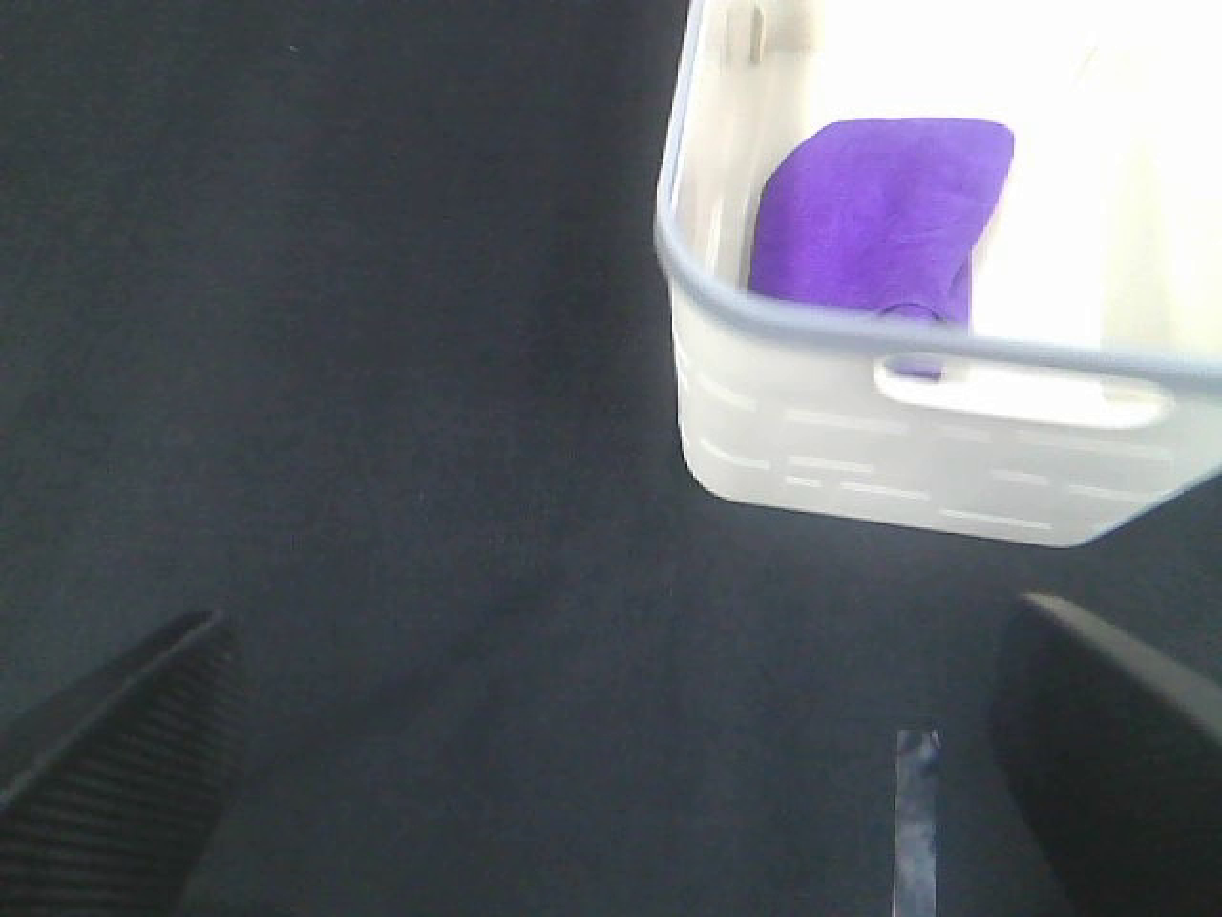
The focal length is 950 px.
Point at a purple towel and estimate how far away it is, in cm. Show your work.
Pixel: (875, 211)
Opposite edges: (762, 196), (983, 223)
Apparent size = √((983 - 762)² + (223 - 196)²) = 223 px
True size ≈ 11.8 cm
Distance from the camera = focal length × true size / apparent size = 950 × 11.8 / 223 = 50.3 cm
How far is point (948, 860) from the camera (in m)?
0.412
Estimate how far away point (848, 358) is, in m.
0.305
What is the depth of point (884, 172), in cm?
51.6
